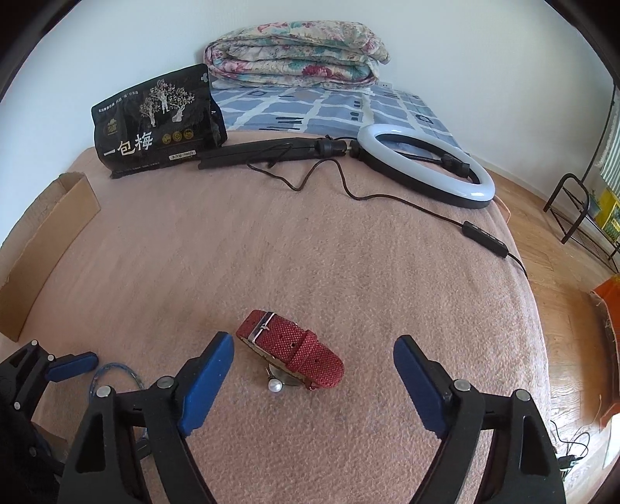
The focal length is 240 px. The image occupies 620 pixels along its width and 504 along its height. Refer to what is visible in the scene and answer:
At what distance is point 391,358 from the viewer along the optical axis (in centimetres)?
15.3

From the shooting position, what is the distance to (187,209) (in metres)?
0.24

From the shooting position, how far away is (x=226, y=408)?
127 millimetres

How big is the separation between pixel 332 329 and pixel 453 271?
0.14 metres

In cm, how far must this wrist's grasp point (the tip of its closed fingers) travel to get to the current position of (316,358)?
2.3

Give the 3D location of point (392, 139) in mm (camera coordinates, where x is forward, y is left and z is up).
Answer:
(394, -155, 251)

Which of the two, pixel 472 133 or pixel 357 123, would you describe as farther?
pixel 472 133

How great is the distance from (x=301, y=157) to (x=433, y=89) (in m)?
1.29

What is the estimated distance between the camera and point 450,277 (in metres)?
0.20

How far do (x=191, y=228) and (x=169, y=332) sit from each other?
0.11m

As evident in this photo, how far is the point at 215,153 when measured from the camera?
27.6 cm

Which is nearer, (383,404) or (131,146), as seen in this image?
(383,404)

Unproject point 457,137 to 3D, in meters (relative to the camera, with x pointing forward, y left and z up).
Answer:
(1.123, -0.910, 0.827)

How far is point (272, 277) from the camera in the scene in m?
0.19

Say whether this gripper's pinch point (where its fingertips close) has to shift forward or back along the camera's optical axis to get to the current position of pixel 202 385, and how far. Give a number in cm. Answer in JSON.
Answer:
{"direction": "back", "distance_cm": 5.7}

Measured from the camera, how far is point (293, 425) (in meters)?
0.12

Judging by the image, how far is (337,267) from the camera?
0.20 metres

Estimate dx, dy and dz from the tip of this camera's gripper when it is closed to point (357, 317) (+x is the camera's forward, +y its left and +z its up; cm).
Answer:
(4.3, -3.2, 0.1)

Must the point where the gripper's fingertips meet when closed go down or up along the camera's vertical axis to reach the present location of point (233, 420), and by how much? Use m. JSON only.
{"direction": "down", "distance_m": 0.058}

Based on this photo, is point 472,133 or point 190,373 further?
point 472,133

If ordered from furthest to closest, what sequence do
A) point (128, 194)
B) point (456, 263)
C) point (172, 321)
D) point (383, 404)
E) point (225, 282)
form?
point (128, 194) > point (456, 263) > point (225, 282) > point (172, 321) > point (383, 404)

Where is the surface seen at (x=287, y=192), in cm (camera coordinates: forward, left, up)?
(26.2, 2.9, 8.8)

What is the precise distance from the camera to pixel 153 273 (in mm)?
185

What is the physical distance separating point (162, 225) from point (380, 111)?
0.67m

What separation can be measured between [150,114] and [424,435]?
48.4 centimetres

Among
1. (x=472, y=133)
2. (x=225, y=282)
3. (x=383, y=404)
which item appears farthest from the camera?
(x=472, y=133)

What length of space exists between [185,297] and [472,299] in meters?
0.25
